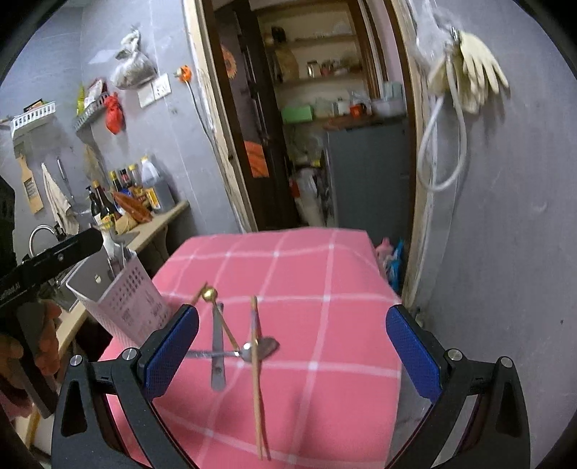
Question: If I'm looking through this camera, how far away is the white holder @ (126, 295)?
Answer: 253 millimeters

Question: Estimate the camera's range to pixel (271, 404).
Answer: 189 millimeters

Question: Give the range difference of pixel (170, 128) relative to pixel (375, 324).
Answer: 436 millimeters

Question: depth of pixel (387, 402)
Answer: 166 millimeters

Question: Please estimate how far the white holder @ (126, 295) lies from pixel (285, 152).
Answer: 1581 millimeters

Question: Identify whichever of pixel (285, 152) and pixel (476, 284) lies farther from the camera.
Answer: pixel (285, 152)

